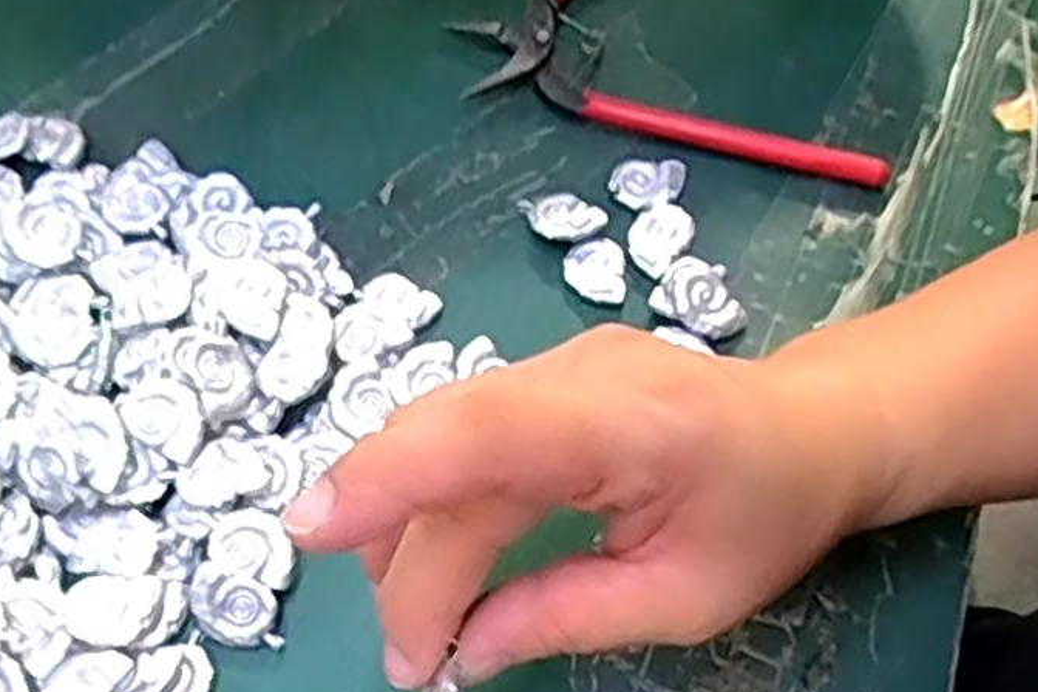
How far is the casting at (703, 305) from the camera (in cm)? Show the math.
Opposite edges: (659, 278), (746, 323)
Real size ≈ 3.0 cm
Size in the image = √((746 - 659)² + (323 - 278)²) = 98 px
Focal length ≈ 1100 px
Depth = focal length × real size / size in the image = 1100 × 3.0 / 98 = 33.7 cm
